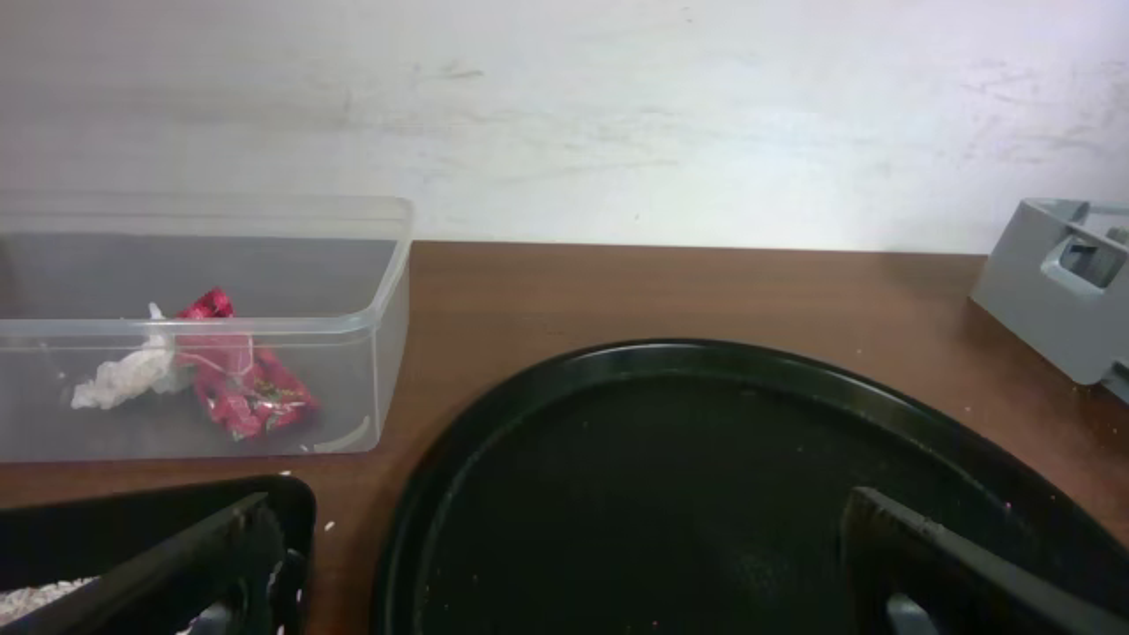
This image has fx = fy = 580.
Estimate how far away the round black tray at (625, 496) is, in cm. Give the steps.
Actual span ≈ 35.2 cm
Edges: (407, 488), (1051, 485)
Span in pixels = √((1051 − 407)² + (488 − 485)²) = 644 px
Distance = focal length × actual span ÷ span in pixels = 580 × 35.2 ÷ 644 = 31.7 cm
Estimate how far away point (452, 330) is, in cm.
46.7
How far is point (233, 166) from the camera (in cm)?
56.6
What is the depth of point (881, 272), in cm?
61.5
